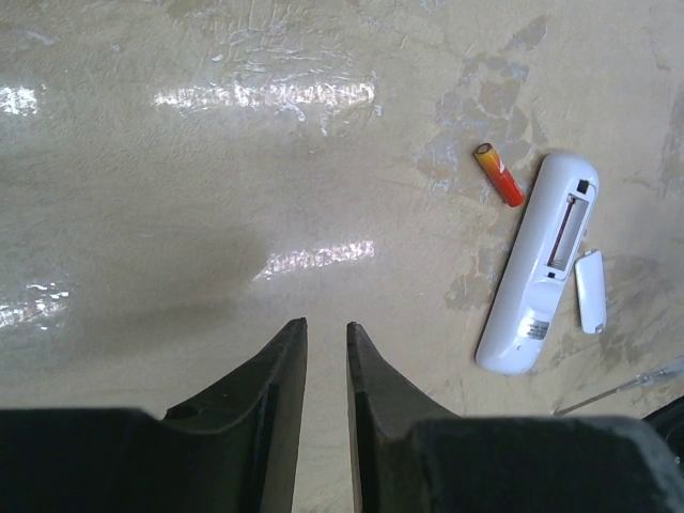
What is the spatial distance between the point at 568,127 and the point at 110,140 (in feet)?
0.830

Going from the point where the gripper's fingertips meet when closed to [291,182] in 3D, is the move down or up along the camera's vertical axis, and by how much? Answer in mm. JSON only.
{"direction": "up", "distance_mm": 60}

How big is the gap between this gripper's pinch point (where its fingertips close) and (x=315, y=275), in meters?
0.060

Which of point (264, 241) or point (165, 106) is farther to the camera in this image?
point (264, 241)

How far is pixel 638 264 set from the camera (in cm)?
33.1

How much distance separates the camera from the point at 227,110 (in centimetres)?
17.0

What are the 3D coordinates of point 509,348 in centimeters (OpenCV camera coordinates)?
(9.8, 5.5, 25.5)

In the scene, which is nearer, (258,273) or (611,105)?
(258,273)

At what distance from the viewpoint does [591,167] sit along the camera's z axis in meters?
0.251

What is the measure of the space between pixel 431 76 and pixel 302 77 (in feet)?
0.225

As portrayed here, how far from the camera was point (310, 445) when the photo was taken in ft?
0.745

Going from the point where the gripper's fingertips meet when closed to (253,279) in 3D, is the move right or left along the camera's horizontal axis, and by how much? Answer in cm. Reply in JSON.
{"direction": "left", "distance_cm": 3.5}

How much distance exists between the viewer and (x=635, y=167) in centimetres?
30.0

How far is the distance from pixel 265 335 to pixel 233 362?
1.9 centimetres

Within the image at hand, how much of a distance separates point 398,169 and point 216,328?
0.385 feet

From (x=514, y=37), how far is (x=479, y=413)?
23.4 centimetres

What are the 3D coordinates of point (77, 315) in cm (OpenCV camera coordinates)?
(-10.7, 2.2, 16.2)

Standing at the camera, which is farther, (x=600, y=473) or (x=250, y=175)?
(x=250, y=175)

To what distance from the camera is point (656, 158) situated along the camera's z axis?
309 millimetres

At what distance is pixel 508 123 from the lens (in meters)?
0.237

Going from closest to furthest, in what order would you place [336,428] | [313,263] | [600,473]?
[600,473], [313,263], [336,428]

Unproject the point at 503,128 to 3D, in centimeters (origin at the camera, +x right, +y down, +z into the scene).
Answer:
(8.9, -7.5, 23.7)

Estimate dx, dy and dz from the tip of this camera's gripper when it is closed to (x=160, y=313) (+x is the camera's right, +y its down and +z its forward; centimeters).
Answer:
(-7.2, -0.2, 2.8)

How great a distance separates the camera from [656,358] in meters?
0.381

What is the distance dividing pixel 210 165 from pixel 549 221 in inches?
7.56

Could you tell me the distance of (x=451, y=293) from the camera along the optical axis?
0.247 metres

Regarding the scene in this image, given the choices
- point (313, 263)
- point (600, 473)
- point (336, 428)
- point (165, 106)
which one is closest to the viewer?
point (600, 473)
